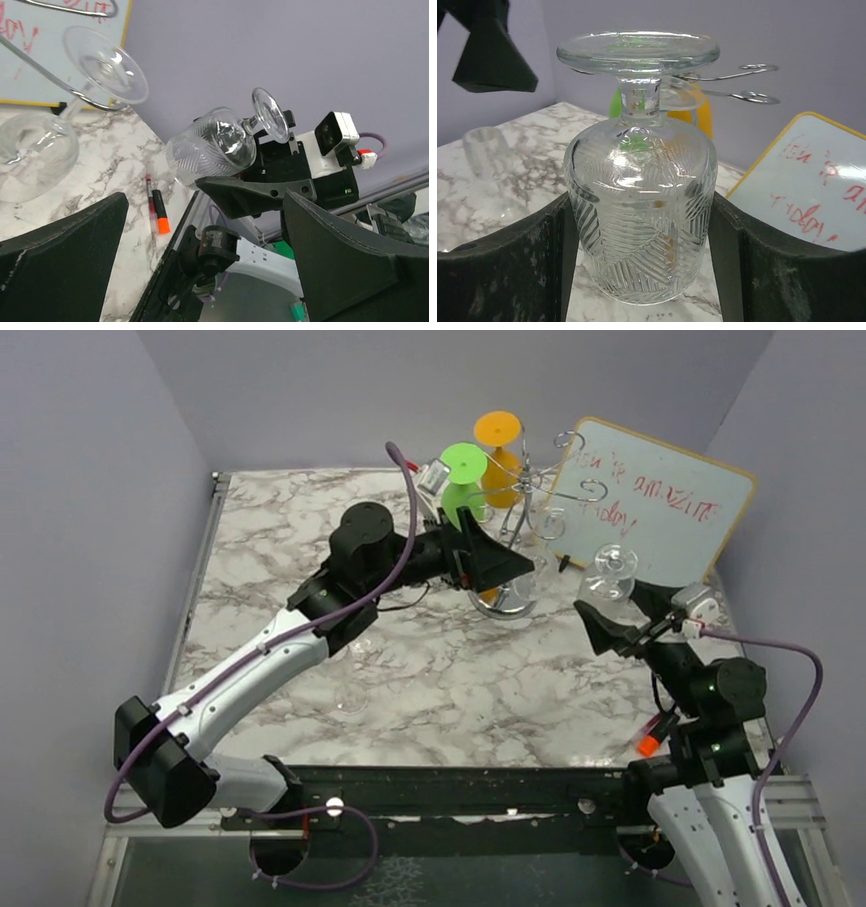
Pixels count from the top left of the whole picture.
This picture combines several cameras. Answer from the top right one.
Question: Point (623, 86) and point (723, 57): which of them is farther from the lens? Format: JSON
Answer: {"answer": "point (723, 57)"}

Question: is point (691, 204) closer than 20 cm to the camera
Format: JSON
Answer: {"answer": true}

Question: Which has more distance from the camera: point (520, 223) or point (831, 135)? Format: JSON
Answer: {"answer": "point (831, 135)"}

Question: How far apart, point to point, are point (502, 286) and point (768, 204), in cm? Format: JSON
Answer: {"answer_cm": 47.3}

